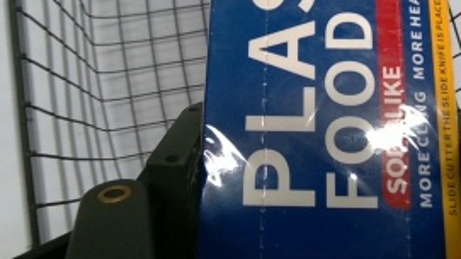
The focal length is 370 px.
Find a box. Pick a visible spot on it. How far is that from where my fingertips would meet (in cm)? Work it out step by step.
Where the fingertips would meet: at (315, 127), depth: about 11.2 cm
Box: at (330, 242), depth: about 7.3 cm
Forward = object depth - fingertip depth = 7.3 - 11.2 = -3.9 cm
Right of the fingertips: about 0.0 cm
Down from the fingertips: about 2.2 cm
Total distance = sqrt(forward^2 + right^2 + down^2) = sqrt((-3.9)^2 + 0.0^2 + 2.2^2) = 4.5 cm
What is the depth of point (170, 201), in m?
0.076
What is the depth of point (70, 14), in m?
0.174
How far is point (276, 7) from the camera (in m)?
0.085
